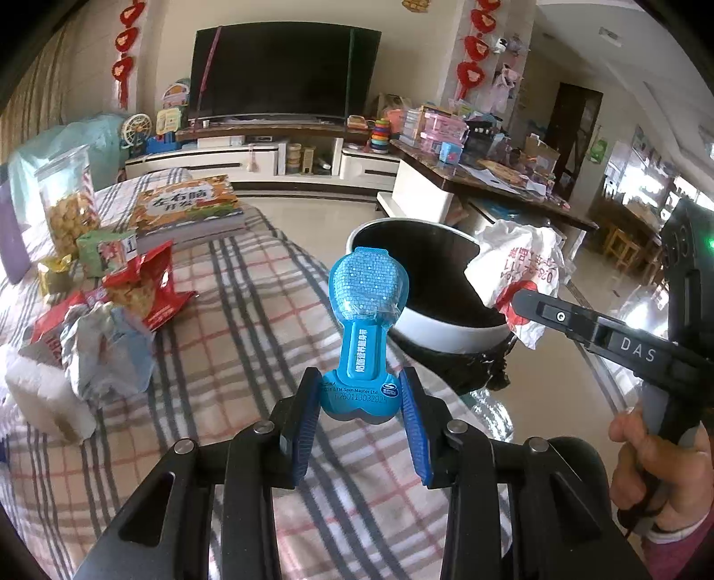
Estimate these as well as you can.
the book seen at 188,208 to the plaid table seen at 250,321 straight line:
219 millimeters
which nearer point 467,308 vs the plaid table seen at 250,321:
the plaid table seen at 250,321
closest to lens, the blue plastic blister pack seen at 364,312 or the black liner seen at 431,279:
the blue plastic blister pack
